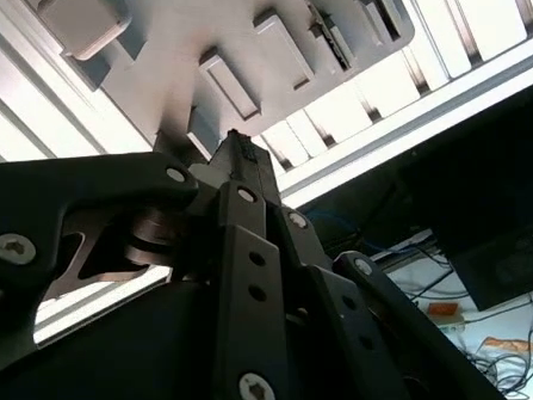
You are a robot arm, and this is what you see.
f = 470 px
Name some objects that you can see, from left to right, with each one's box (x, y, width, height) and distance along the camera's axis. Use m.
grey plastic block: [187, 107, 34, 53]; 0.347 m
grey plastic block: [200, 48, 60, 73]; 0.342 m
grey plastic block: [254, 12, 61, 78]; 0.325 m
grey plastic block: [326, 17, 31, 50]; 0.304 m

